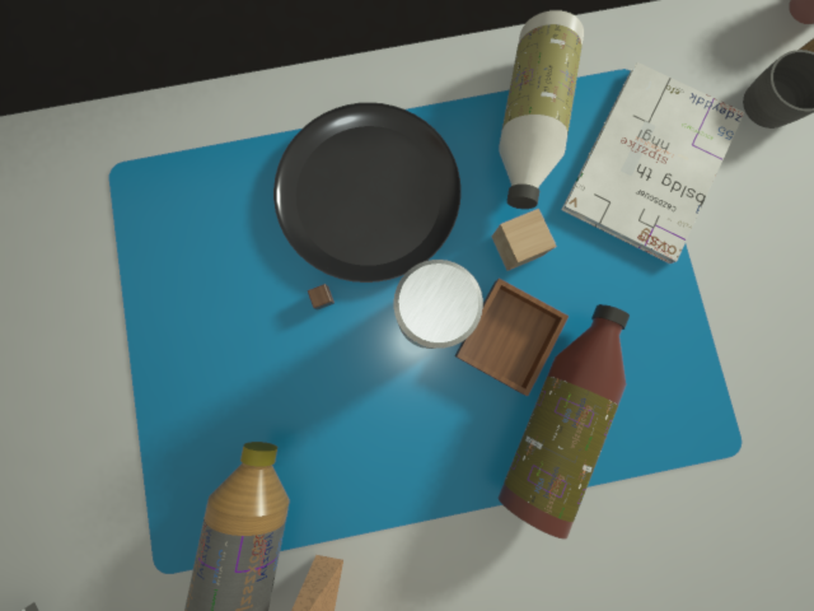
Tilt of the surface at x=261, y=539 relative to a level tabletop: 44 degrees
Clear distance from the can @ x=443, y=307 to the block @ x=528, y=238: 6cm
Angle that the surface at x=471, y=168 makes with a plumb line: 90 degrees
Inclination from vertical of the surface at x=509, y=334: 90 degrees
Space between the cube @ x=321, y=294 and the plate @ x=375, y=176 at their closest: 1cm
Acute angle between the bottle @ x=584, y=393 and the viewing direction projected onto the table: 25 degrees
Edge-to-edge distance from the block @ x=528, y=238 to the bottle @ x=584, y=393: 7cm
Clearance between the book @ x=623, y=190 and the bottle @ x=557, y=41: 3cm
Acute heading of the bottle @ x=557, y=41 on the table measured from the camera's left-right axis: 79 degrees
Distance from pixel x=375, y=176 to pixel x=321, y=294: 14cm
